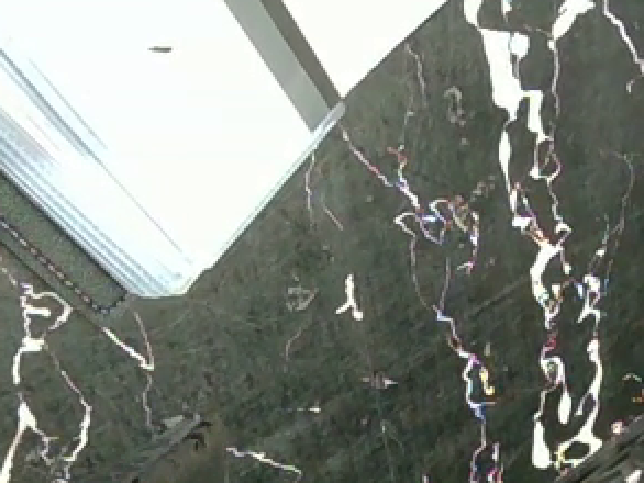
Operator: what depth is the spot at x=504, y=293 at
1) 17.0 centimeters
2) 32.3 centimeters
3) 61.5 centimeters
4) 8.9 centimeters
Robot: 2
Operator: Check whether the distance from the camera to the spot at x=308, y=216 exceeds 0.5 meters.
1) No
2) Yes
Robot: 1
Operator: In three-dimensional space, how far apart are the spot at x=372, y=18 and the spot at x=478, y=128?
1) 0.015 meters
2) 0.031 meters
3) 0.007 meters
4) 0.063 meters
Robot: 4
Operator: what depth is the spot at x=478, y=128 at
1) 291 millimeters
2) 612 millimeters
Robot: 1
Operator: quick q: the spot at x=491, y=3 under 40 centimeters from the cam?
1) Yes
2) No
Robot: 1
